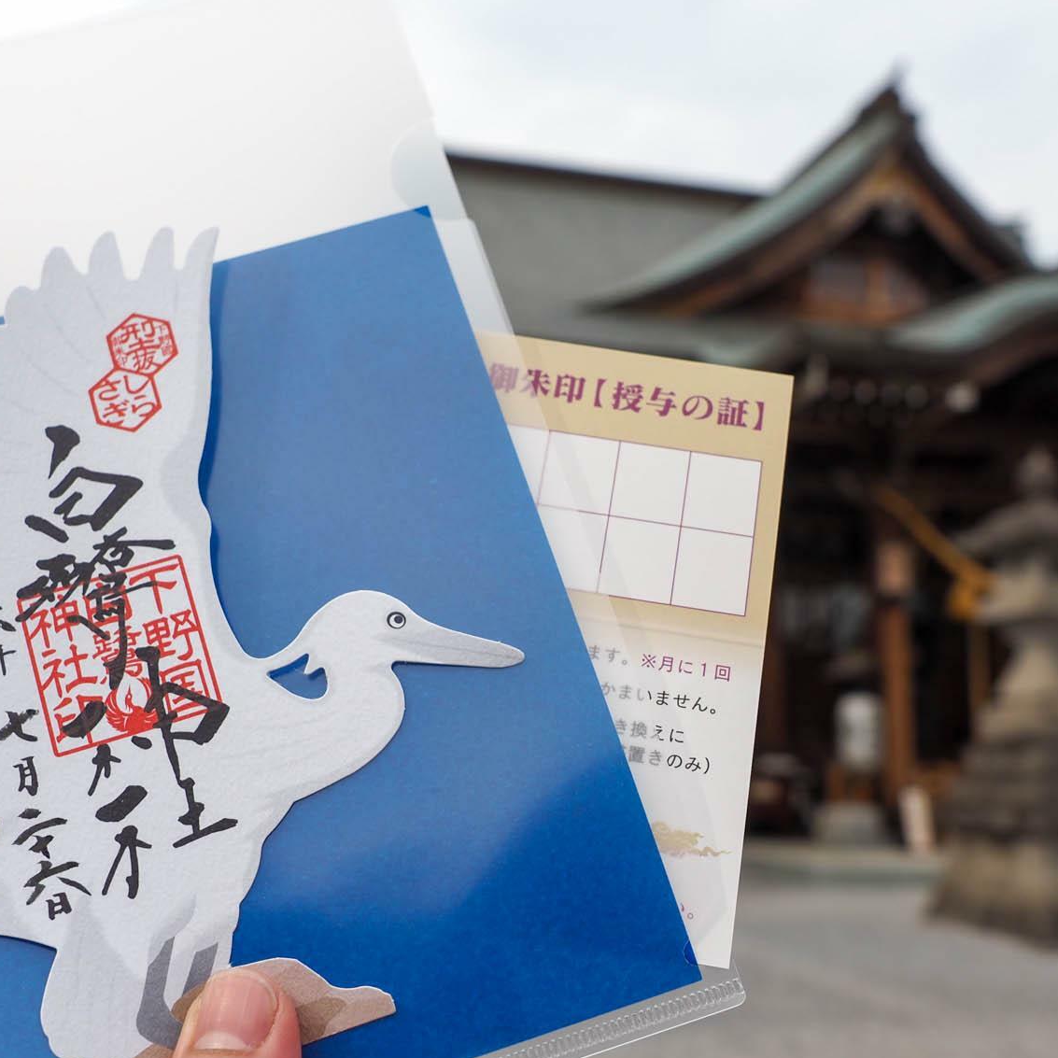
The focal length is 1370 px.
Please report the distance between the lens and the white heron paper cutout @ (x=127, y=664). I need it in m. A rough figure will do. Use a full sentence. -> The image puts the white heron paper cutout @ (x=127, y=664) at a depth of 0.26 m.
How far back from the lens is the cream colored paper @ (x=665, y=574)? I need it in m. A rough figure will do. Use a full sentence. -> The cream colored paper @ (x=665, y=574) is at a depth of 0.27 m.
How far into the scene is the spot at pixel (x=601, y=522), counting from the camera? I need it in m. A rough figure will do. Use a full sentence. -> From the lens, the spot at pixel (x=601, y=522) is about 0.27 m away.
Please determine how far apart the white heron paper cutout @ (x=127, y=664) and the cream colored paper @ (x=665, y=574) are. I need it in m. A rough figure will do. Use a full sentence. -> The 3D distance between the white heron paper cutout @ (x=127, y=664) and the cream colored paper @ (x=665, y=574) comes to 0.11 m.
